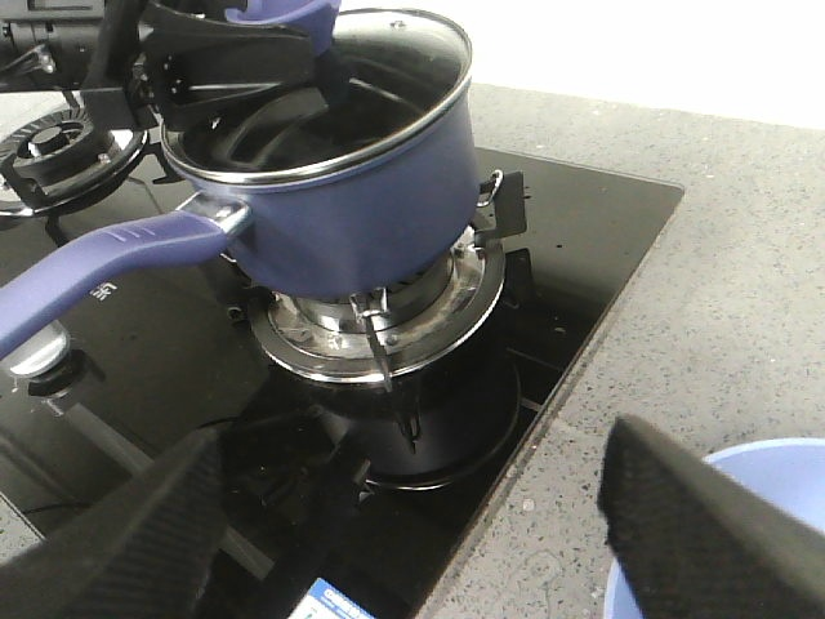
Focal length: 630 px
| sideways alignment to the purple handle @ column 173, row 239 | left by 10.2 cm |
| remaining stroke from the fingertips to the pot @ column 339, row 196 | 18.5 cm |
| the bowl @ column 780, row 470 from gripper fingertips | 19.5 cm |
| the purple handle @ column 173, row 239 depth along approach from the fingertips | 16.4 cm |
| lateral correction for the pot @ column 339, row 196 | left by 3.3 cm |
